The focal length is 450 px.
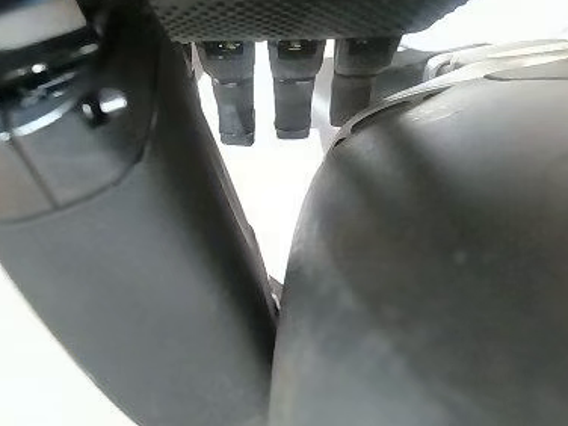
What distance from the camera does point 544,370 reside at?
63mm

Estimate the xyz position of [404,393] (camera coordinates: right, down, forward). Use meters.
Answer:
(0.016, 0.024, 0.062)

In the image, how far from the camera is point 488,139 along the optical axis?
0.265 ft

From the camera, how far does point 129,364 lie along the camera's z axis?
7.3 centimetres

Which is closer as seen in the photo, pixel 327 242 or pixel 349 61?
pixel 327 242

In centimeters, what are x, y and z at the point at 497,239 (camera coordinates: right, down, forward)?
(3.0, 0.4, 6.6)

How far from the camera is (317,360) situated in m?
0.07

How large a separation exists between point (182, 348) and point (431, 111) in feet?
0.23

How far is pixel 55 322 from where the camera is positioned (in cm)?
6.6

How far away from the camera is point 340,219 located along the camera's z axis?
8.3 centimetres

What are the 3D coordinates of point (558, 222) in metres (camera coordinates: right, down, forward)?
(0.036, 0.001, 0.062)

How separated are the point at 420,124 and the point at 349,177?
1.8cm

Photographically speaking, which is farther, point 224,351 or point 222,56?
point 222,56

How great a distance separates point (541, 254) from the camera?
6.4 centimetres

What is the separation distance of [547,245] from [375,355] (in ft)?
0.09

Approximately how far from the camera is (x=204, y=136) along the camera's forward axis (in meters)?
0.06

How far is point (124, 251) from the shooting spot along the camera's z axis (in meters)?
0.06

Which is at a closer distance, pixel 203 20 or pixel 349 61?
pixel 203 20

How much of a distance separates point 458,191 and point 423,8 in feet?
0.09

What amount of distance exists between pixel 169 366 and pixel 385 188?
49mm
